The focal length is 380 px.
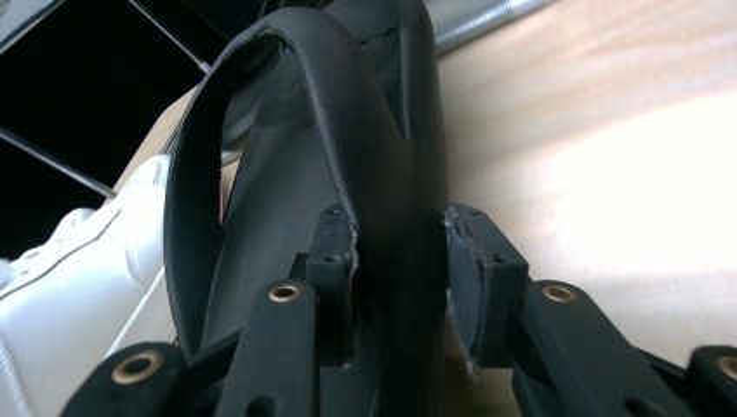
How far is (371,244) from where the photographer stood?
8.6cm

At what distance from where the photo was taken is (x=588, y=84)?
0.159m

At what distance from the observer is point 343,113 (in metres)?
0.092

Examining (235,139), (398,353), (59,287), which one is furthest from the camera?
(235,139)

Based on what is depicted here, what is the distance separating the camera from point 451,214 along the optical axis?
9.7 cm

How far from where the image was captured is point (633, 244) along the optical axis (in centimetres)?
11.7

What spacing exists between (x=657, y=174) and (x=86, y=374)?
0.920ft

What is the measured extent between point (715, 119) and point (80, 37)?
1.769 m

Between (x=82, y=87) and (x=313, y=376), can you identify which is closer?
(x=313, y=376)

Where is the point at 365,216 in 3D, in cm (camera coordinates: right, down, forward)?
(0.0, 0.2, 8.7)

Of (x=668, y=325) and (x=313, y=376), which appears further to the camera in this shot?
(x=668, y=325)

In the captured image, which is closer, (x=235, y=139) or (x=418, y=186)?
(x=418, y=186)

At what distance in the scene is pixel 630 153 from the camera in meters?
0.132

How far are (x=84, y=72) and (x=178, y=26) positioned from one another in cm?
39.6

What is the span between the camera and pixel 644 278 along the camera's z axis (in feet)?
0.362

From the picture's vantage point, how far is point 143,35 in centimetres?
150.3

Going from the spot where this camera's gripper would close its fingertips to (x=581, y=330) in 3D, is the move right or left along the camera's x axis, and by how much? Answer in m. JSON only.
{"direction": "right", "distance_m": 0.025}

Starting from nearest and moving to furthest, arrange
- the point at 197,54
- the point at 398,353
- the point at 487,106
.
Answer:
the point at 398,353
the point at 487,106
the point at 197,54

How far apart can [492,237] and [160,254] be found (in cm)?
23.4

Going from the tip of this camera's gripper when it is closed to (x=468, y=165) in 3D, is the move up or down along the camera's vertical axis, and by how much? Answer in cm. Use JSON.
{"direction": "up", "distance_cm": 2.6}

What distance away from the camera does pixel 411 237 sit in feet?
0.303

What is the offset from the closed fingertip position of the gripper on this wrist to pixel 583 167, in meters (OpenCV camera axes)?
(0.071, -0.022, 0.028)

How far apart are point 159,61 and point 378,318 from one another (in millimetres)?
1834

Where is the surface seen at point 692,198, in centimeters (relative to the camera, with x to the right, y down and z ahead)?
(9.8, -0.3, 11.4)

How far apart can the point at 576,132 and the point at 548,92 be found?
0.029 metres

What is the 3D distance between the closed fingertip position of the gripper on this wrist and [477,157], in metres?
0.081

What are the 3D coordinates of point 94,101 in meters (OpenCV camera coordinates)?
(-0.984, -0.384, 1.349)
